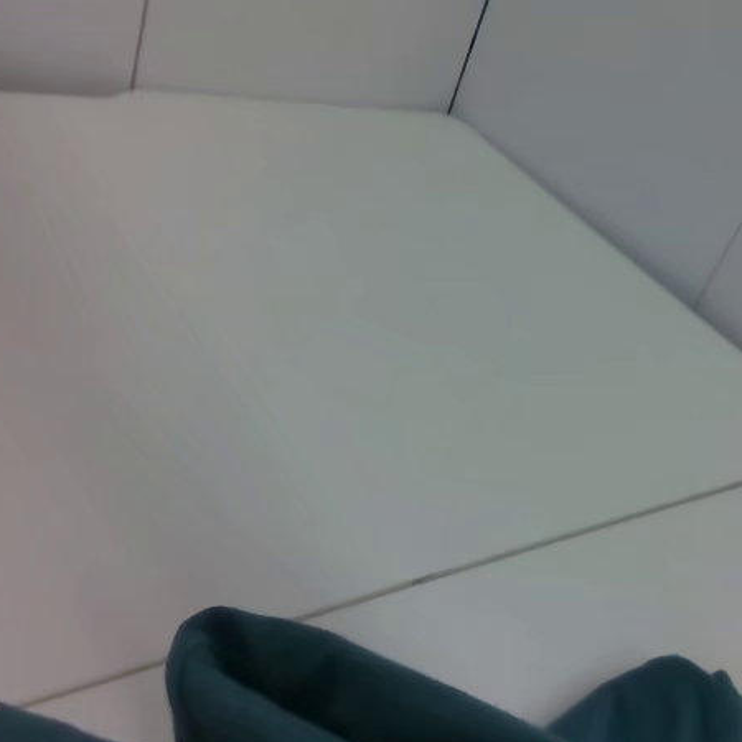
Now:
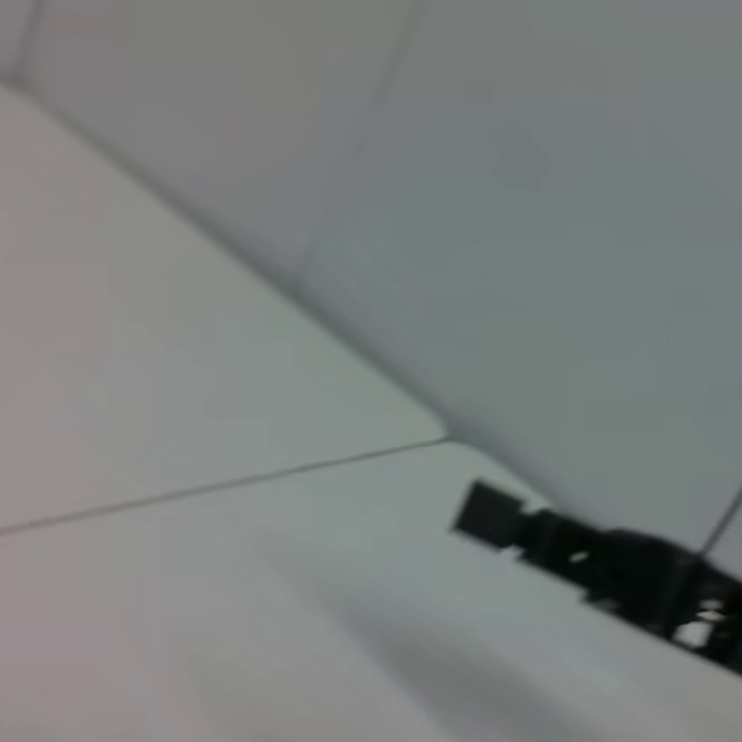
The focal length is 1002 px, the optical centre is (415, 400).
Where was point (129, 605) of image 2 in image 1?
[638, 601]
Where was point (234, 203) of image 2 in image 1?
[647, 225]
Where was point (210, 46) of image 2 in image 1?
[633, 88]
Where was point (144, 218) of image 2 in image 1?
[572, 241]
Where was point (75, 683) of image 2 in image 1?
[619, 657]
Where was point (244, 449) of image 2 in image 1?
[687, 468]
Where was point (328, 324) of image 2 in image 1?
[730, 336]
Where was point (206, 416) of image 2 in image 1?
[655, 438]
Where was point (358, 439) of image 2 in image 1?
out of view
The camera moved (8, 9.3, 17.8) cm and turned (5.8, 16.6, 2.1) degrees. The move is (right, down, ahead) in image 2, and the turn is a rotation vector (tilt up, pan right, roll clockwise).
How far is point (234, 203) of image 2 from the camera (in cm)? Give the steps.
Same point in image 1: (647, 225)
Lens distortion: small
Without the rotation = (647, 225) rotated by (-5.8, -16.6, -2.1) degrees = (347, 329)
Parallax in y = 329 - 203 = 126 px
Pixels from centre = 329 - 400 = -71 px
Depth = (focal length · move down - pixels from centre · move ahead) / parallax = (1002 · 9.3 - (-71) · 17.8) / 126 = (9318.6 - (-1263.8)) / 126 = 10582.4 / 126 = 84.0 cm
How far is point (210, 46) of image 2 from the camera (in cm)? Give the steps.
Same point in image 1: (633, 88)
Lens distortion: small
Without the rotation = (633, 88) rotated by (-5.8, -16.6, -2.1) degrees = (328, 199)
Parallax in y = 199 - 46 = 153 px
Pixels from centre = 199 - 400 = -201 px
Depth = (focal length · move down - pixels from centre · move ahead) / parallax = (1002 · 9.3 - (-201) · 17.8) / 153 = (9318.6 - (-3577.8)) / 153 = 12896.4 / 153 = 84.3 cm
